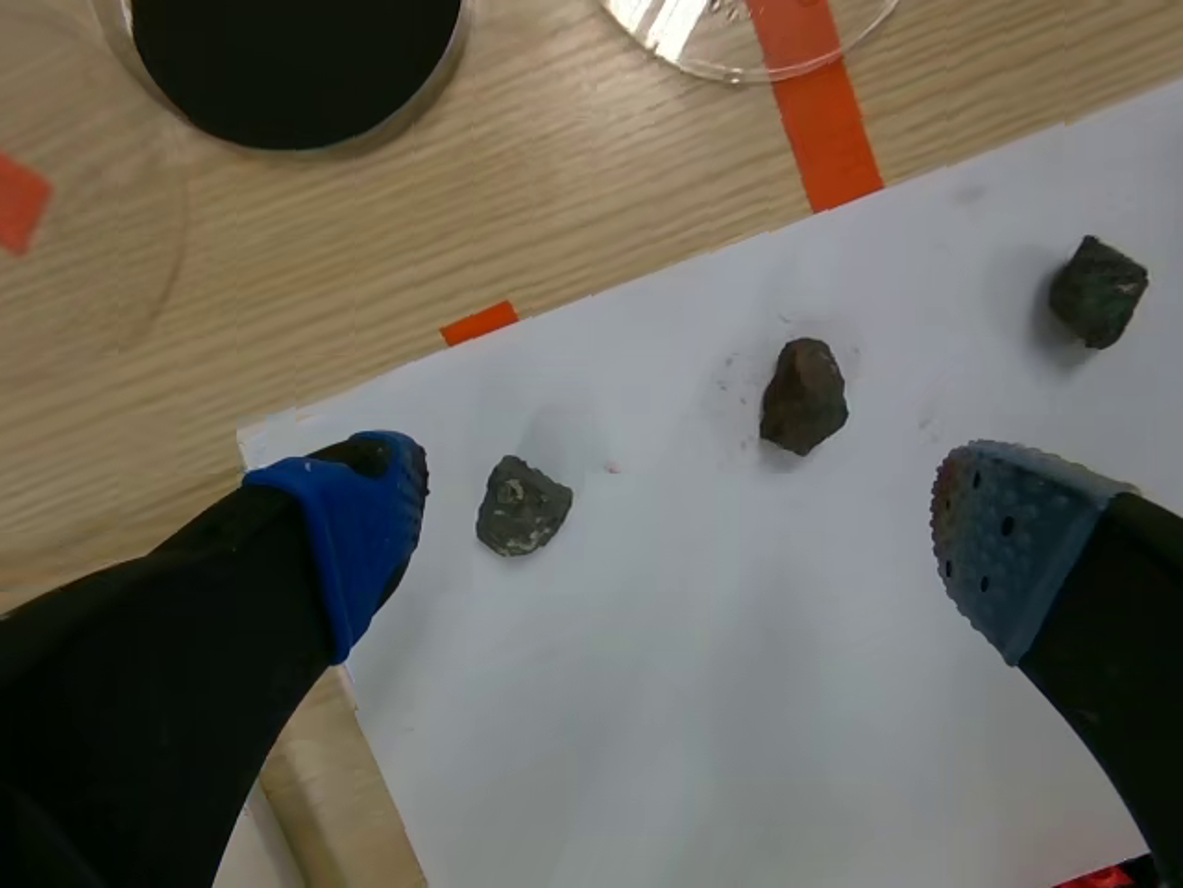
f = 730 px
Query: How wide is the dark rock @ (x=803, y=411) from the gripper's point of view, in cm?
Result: 2.1cm
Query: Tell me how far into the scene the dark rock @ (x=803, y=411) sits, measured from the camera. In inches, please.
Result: 7.1in
